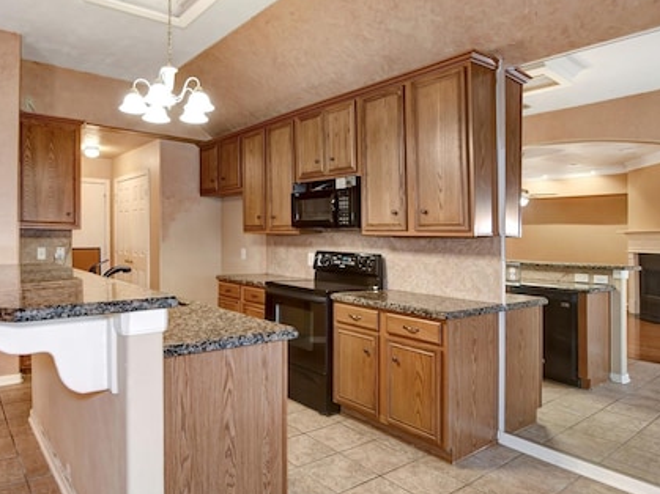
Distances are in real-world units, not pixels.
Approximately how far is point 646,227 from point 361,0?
4.24 meters

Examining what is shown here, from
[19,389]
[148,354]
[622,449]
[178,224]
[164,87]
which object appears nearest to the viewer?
[148,354]

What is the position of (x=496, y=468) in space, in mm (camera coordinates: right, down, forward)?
(906, 1231, 2805)

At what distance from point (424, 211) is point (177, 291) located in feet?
11.1

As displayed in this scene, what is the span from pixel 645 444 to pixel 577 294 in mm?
925

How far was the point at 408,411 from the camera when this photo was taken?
9.56ft

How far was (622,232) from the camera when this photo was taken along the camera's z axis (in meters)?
5.61

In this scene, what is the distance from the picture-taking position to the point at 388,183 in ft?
10.9

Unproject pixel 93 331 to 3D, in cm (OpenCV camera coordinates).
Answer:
(-77, 28, 141)

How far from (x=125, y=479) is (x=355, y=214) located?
2.49m

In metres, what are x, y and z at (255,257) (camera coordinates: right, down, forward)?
(-0.85, 0.11, 5.10)

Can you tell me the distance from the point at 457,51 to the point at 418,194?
93 cm

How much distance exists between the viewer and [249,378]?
1.83 m

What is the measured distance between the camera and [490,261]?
10.3ft

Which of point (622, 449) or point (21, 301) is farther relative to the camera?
point (622, 449)

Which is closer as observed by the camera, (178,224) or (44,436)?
(44,436)

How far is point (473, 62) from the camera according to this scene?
2881 mm

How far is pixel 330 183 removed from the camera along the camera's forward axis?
3.83 m

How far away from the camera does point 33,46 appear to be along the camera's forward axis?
12.0 ft

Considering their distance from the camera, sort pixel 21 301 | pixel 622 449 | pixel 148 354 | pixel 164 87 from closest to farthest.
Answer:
1. pixel 21 301
2. pixel 148 354
3. pixel 164 87
4. pixel 622 449

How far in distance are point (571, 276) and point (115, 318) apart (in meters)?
3.20

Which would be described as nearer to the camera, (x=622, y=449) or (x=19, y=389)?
(x=622, y=449)

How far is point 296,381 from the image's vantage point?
3610 mm
